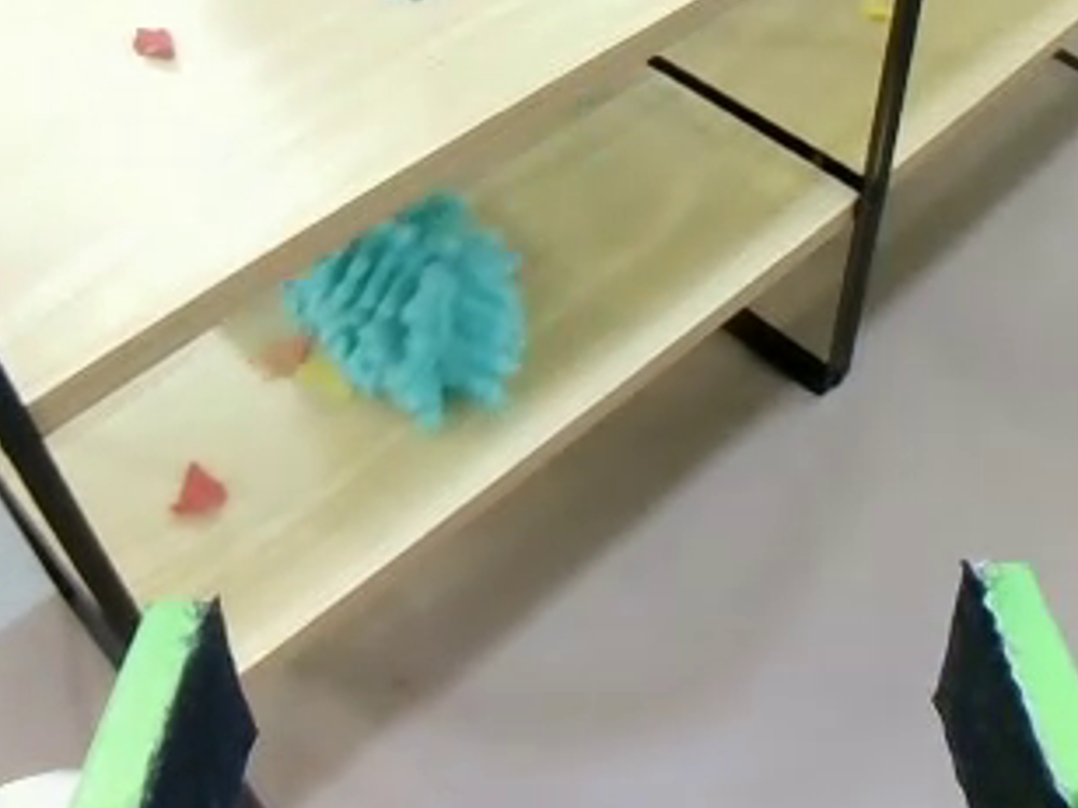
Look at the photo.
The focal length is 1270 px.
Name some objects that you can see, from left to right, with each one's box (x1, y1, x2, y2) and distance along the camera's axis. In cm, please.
- wooden shelf: [49, 73, 854, 668], 61.6 cm
- red paper scrap: [172, 462, 231, 518], 50.4 cm
- teal fluffy duster: [284, 192, 525, 430], 50.7 cm

